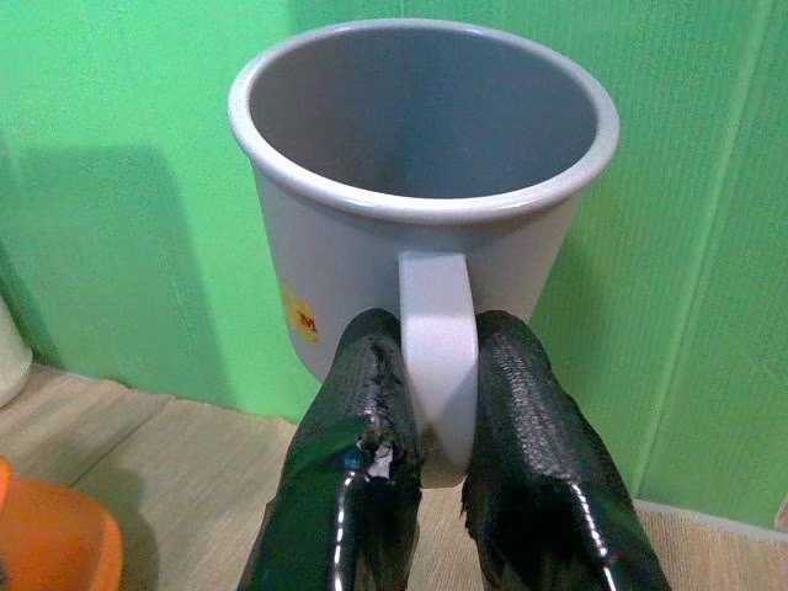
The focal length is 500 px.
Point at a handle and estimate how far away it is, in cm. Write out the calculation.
Location: (436, 301)
Opposite edges: (406, 370), (476, 367)
Size in the image = √((476 − 406)² + (370 − 367)²) = 70 px
Real size ≈ 1.1 cm
Depth = focal length × real size ÷ size in the image = 500 × 1.1 ÷ 70 = 7.9 cm
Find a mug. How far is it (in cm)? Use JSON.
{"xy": [425, 153], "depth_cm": 16.5}
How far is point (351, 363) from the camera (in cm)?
7.4
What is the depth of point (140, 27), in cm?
23.3
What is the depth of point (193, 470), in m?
0.31
